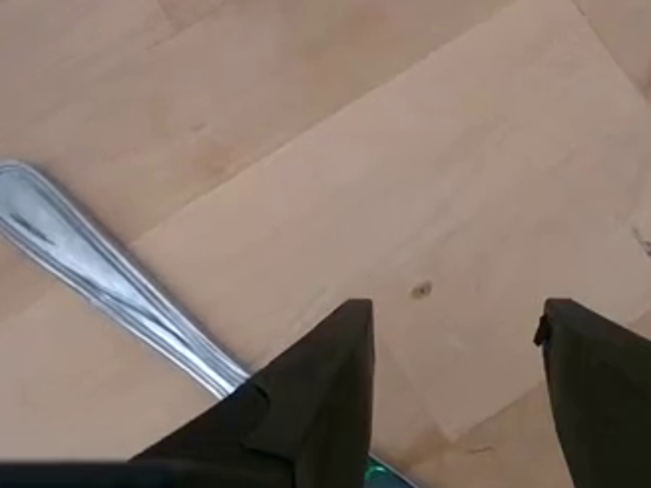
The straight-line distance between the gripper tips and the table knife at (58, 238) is 12.8 centimeters.
